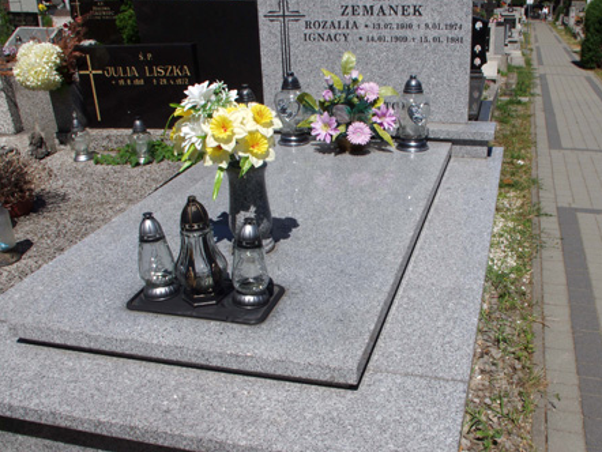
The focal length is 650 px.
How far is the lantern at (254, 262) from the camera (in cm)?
199.4
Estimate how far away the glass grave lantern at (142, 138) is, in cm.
356.4
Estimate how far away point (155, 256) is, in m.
1.757
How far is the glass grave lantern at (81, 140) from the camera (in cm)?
364.3
